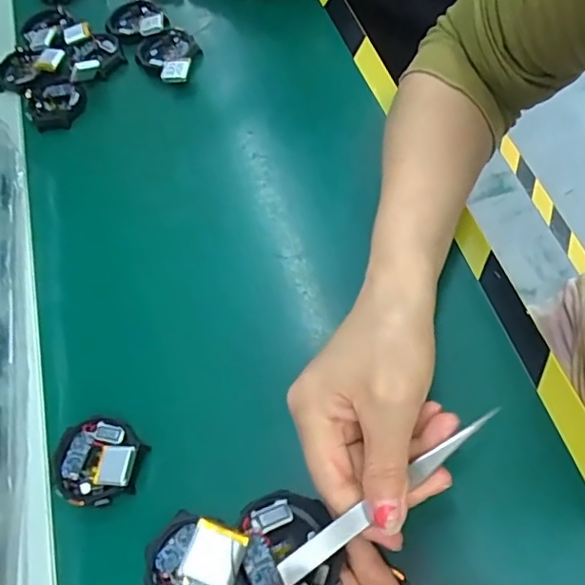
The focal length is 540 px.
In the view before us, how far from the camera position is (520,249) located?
113.9 cm

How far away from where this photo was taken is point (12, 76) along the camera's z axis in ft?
1.645

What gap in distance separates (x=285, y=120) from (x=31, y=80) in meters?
0.225

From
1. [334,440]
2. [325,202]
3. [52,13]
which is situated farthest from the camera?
[52,13]

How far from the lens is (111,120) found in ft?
1.536

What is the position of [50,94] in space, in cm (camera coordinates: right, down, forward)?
(-20.7, -17.0, 47.6)

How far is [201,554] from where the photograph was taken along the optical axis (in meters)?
0.206

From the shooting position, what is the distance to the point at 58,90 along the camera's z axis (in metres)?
0.477

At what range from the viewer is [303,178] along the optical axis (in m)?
0.405

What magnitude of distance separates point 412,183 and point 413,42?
448 millimetres

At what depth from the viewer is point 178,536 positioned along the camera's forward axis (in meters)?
0.285

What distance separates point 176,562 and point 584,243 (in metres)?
1.116

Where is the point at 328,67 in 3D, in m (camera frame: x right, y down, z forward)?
(0.035, -0.211, 0.506)

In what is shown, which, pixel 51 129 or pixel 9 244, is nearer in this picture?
pixel 9 244

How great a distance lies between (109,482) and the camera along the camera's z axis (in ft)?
0.987

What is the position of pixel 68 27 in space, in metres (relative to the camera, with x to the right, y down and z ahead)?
(-0.201, -0.238, 0.499)

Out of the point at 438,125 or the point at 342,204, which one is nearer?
the point at 438,125

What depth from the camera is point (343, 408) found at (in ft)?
0.763

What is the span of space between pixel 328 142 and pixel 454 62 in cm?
12.7

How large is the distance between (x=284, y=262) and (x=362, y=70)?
20.3 cm

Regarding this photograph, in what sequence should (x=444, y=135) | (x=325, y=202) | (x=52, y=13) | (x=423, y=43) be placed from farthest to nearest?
(x=52, y=13) > (x=325, y=202) > (x=423, y=43) > (x=444, y=135)

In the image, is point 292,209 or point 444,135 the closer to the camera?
point 444,135

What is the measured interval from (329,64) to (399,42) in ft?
0.620
